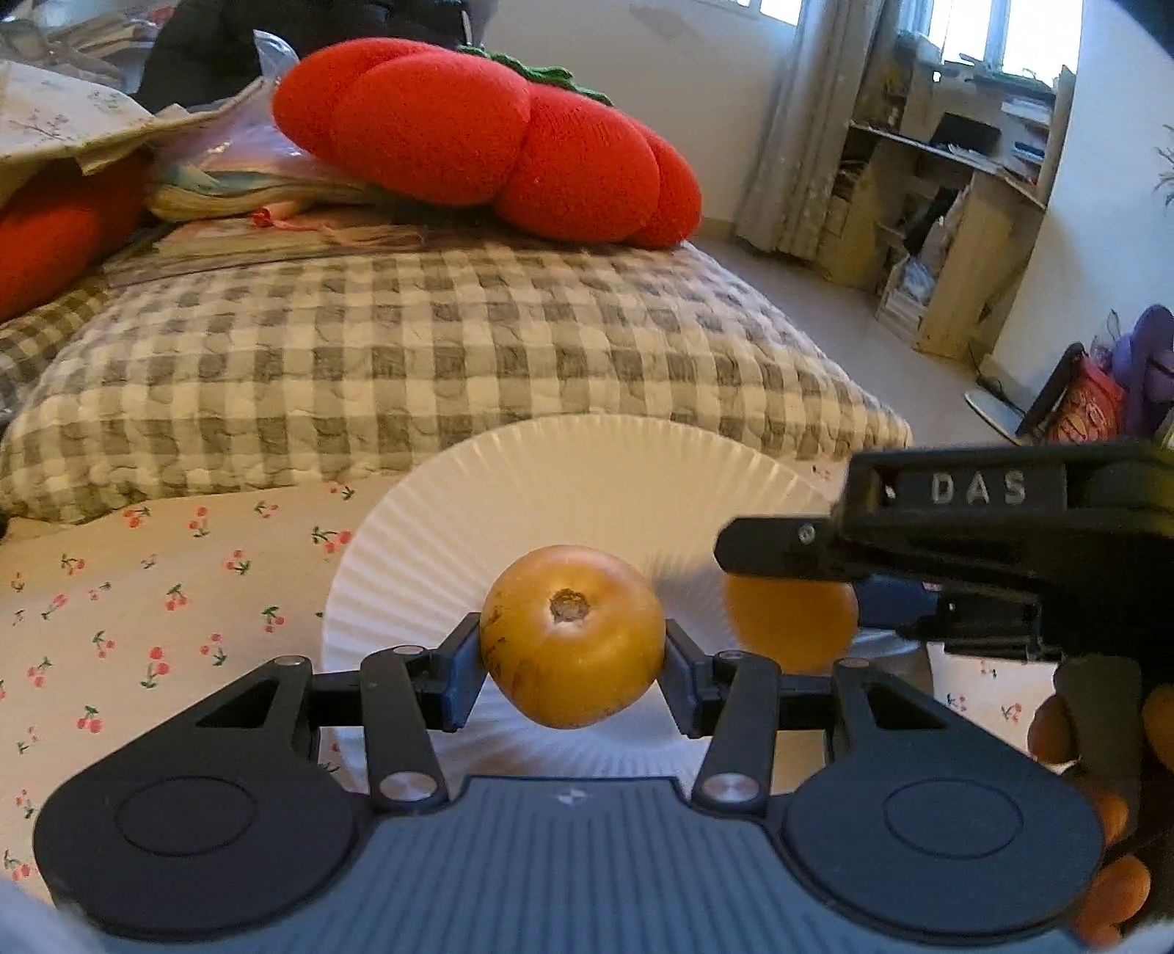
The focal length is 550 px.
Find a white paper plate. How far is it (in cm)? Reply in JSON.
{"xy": [513, 484], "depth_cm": 22.2}
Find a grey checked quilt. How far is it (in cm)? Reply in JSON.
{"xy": [412, 351], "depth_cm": 25.3}
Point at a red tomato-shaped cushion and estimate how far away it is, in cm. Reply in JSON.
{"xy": [478, 139], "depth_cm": 27.5}
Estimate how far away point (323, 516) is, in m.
0.232
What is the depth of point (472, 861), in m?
0.049
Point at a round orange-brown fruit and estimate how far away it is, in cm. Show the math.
Position in the image: (573, 635)
Edge pixels: (492, 677), (653, 589)
Size in the image = √((653 - 492)² + (677 - 589)²) = 183 px
Physical size ≈ 4.3 cm
Depth = focal length · physical size / size in the image = 550 · 4.3 / 183 = 12.9 cm
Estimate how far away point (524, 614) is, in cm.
12.1
